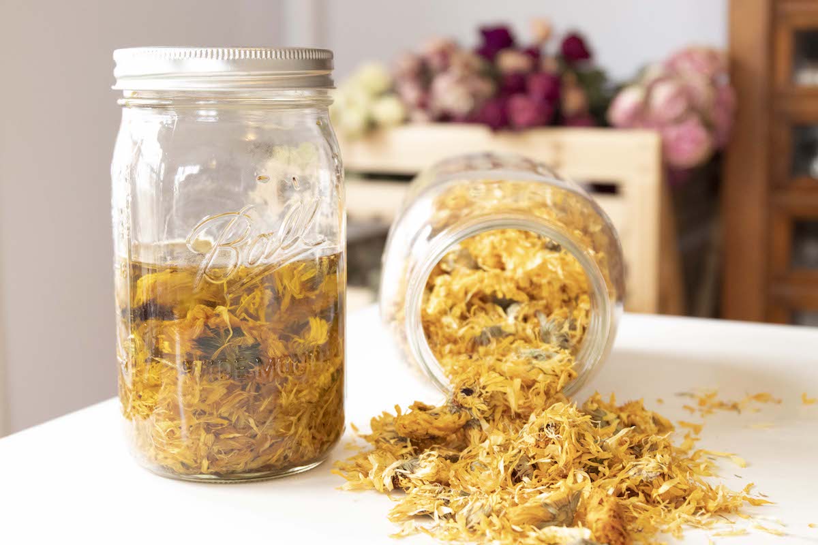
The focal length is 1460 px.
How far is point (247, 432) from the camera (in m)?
0.587
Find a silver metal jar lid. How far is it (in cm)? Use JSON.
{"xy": [221, 69], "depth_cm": 56.9}
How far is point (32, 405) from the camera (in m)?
1.275
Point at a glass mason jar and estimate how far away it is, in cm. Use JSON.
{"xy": [229, 260], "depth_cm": 58.2}
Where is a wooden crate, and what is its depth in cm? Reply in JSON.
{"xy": [569, 161], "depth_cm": 133.5}
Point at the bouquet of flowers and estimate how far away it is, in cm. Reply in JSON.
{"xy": [481, 83], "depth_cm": 140.0}
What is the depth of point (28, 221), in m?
1.256
